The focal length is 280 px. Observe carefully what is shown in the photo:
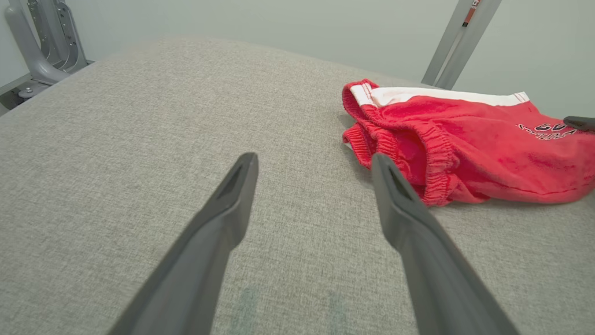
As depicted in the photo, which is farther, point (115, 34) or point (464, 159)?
point (115, 34)

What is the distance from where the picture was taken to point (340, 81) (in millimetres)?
348

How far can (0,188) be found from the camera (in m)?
0.189

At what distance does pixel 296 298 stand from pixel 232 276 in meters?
0.039

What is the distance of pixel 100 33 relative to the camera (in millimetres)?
779

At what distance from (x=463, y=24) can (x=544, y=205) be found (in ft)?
1.694

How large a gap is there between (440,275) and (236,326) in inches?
4.87

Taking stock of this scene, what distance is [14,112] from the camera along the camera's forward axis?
263 millimetres

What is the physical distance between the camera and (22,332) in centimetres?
13.8

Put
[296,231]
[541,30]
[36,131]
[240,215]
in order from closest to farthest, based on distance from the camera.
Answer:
[240,215] → [296,231] → [36,131] → [541,30]

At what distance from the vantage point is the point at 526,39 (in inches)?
22.25

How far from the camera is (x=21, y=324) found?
140mm

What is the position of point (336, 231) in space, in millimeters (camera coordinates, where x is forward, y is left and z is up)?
(193, -26, -43)

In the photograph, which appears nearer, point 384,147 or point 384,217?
point 384,217

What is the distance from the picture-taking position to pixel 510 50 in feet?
1.928

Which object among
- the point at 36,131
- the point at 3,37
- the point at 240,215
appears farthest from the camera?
the point at 3,37

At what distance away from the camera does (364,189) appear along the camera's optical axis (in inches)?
8.68

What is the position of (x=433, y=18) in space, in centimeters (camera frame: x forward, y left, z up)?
(58.3, -30.0, 32.8)

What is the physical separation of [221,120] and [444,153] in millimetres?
186

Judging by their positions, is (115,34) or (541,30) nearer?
(541,30)

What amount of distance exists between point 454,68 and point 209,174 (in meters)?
0.664

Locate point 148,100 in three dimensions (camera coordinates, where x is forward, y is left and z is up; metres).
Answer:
(0.271, 0.144, 0.065)

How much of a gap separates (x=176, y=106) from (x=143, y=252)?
0.479 ft
